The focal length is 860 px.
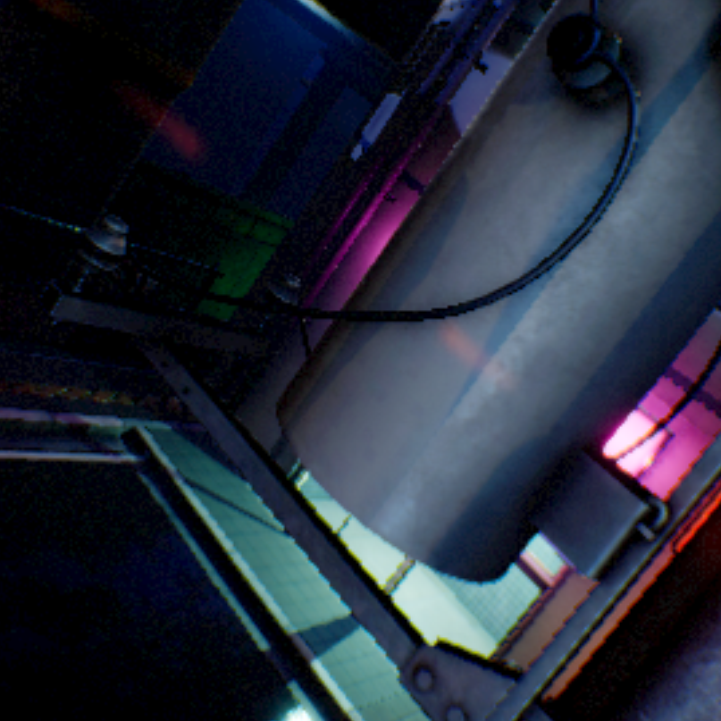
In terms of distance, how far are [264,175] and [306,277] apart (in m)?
49.6

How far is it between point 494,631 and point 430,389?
14.7 m

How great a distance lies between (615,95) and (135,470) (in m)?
12.4

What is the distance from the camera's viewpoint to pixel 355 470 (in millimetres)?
2152

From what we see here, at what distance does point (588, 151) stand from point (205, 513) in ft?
39.4

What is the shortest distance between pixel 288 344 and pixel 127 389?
2925 millimetres

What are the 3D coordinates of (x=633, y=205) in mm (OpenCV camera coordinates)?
(610, -356, 1907)

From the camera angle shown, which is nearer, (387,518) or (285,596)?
(387,518)

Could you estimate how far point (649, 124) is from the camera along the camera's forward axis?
1.87 meters

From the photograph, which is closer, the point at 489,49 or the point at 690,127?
the point at 690,127

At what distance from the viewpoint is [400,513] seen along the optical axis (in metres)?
2.14

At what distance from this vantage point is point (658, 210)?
191 cm

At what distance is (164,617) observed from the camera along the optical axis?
1110cm

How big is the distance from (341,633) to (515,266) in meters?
11.7

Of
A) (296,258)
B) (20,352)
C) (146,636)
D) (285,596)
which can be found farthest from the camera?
(296,258)

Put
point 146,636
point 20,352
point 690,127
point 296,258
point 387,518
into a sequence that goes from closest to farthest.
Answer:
point 690,127 → point 387,518 → point 146,636 → point 20,352 → point 296,258

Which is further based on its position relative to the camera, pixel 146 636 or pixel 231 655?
pixel 231 655

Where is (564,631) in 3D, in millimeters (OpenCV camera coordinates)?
(490, 640, 2190)

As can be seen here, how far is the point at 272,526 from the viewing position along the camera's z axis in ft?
46.6

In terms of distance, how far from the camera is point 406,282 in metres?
2.14

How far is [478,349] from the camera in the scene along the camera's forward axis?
2029 millimetres

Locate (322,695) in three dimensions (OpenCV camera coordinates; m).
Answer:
(-0.50, 4.23, 11.68)

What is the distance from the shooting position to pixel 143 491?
13108 mm
